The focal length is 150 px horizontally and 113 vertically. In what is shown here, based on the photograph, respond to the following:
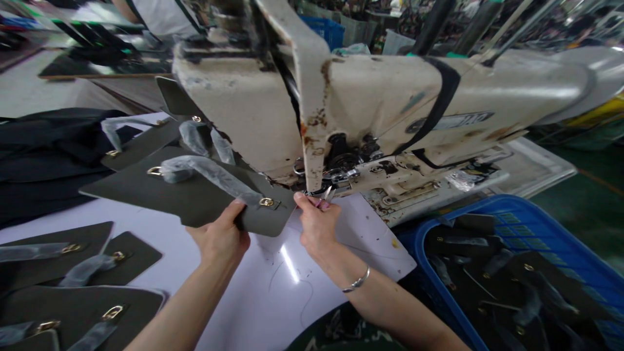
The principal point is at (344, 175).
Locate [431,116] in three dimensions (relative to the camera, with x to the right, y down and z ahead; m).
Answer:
(0.076, -0.068, 0.133)

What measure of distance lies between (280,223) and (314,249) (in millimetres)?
77

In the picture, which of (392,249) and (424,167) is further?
(392,249)

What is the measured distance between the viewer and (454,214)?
436 mm

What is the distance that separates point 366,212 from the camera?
1.368 feet

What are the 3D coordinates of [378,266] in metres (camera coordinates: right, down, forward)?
(0.077, 0.276, 0.350)

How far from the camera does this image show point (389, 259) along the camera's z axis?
362 millimetres

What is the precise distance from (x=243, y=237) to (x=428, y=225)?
422mm

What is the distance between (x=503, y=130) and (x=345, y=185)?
10.89 inches

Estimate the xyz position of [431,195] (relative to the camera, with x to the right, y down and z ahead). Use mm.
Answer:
(279, 84, 491)

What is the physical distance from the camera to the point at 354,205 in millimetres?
423

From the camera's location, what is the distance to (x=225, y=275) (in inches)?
8.31

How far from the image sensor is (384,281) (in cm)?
23.0

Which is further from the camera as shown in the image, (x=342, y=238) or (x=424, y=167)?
(x=342, y=238)

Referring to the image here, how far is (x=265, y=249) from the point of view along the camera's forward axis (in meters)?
0.344

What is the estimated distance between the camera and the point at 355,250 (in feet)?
1.203

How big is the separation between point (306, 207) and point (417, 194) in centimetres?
37.0

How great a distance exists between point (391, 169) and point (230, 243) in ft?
1.091

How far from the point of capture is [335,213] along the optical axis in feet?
0.849

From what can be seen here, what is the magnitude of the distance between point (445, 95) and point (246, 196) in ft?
0.949
